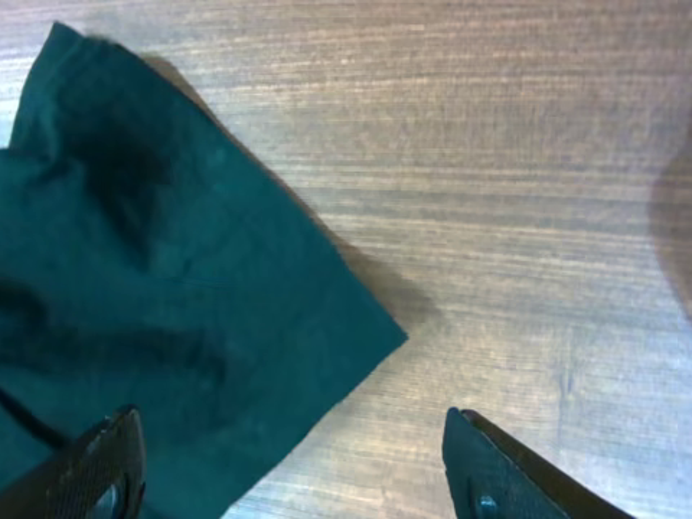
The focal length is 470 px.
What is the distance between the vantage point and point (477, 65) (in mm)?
229

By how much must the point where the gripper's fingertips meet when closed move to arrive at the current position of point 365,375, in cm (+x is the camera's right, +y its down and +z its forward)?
(1.8, 2.3, 13.8)

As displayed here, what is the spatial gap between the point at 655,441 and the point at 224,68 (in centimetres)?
27.4

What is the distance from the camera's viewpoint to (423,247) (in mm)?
232

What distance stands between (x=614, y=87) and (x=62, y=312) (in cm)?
29.7

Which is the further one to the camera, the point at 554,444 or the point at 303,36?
the point at 303,36

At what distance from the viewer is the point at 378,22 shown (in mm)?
236

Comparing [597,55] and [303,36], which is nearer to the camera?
[597,55]

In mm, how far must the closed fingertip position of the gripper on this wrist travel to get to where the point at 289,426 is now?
152

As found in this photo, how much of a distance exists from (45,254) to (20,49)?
0.135m

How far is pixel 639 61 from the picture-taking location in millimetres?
219

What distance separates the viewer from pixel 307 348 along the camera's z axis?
238 millimetres

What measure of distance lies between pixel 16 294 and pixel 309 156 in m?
0.177

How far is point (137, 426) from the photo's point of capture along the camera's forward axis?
0.089 metres

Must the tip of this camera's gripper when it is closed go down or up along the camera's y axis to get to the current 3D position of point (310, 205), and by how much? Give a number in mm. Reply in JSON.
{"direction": "up", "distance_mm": 62}

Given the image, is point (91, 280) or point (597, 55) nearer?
point (597, 55)

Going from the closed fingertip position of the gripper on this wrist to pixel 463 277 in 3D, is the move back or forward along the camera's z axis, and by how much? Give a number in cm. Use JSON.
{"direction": "forward", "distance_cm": 13.4}

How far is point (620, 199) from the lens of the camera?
0.219 metres

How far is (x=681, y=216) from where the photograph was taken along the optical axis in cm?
21.6

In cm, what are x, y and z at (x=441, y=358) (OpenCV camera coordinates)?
(4.5, 4.7, 23.0)

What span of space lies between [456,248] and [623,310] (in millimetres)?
77

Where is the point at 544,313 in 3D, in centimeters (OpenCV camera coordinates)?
(9.0, 2.5, 22.3)

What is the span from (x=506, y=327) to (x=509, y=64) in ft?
0.408

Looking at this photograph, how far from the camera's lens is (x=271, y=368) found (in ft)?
0.785

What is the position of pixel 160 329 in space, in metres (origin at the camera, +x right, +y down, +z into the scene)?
(-0.099, 0.037, 0.241)
